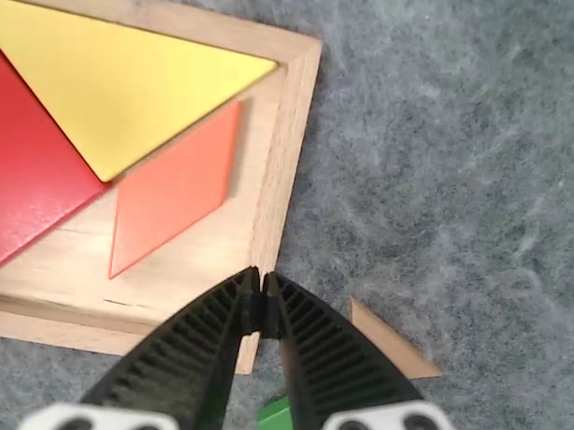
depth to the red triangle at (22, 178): 14.5cm.
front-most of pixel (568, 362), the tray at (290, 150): The tray at (290, 150).
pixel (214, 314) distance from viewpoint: 11.1cm.
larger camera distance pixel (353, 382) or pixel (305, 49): Pixel (305, 49).
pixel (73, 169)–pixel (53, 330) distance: 5.9cm.
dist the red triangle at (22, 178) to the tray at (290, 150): 9.1cm.
